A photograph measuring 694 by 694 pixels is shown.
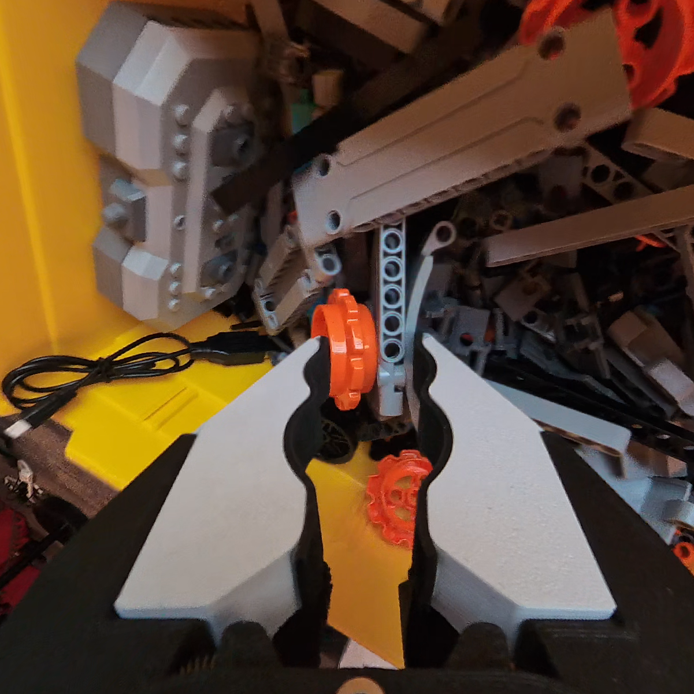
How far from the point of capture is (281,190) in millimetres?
180

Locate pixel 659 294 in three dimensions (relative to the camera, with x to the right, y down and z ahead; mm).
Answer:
(95, -15, 137)

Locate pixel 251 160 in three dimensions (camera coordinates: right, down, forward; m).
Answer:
(-0.032, -0.062, 0.167)

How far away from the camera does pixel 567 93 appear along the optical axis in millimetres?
103

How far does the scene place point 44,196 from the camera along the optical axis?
6.16 inches

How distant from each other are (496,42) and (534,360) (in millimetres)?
97

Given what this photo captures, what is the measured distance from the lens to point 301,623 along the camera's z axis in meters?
0.156

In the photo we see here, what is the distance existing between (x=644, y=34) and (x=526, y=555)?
11.9 cm

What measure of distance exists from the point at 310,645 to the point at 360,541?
0.042 m

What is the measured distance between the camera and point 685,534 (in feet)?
0.573

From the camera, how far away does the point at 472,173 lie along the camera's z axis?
121mm

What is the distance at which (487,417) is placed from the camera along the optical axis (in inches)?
3.77

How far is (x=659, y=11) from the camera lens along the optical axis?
10.2 cm

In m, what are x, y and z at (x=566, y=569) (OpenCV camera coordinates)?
(0.032, 0.033, 0.064)

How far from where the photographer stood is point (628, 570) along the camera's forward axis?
63mm
